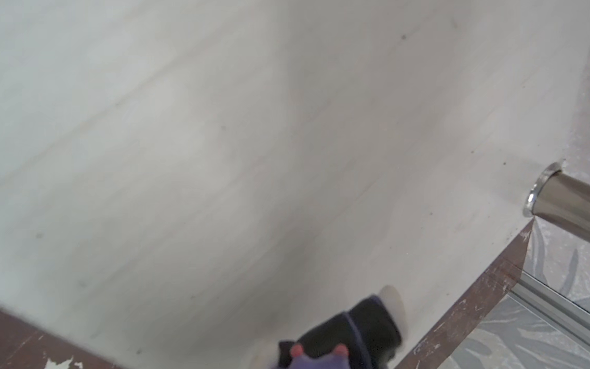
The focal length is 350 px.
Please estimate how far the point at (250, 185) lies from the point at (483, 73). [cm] Approximately 8.5 centimetres.
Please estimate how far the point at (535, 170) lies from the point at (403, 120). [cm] Approximately 12.0 centimetres.
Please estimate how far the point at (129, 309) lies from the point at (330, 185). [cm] Approximately 5.5 centimetres.
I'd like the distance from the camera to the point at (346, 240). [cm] Approximately 10.9 centimetres.
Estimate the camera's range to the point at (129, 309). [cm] Approximately 7.6 centimetres.
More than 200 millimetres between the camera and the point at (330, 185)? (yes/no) No.
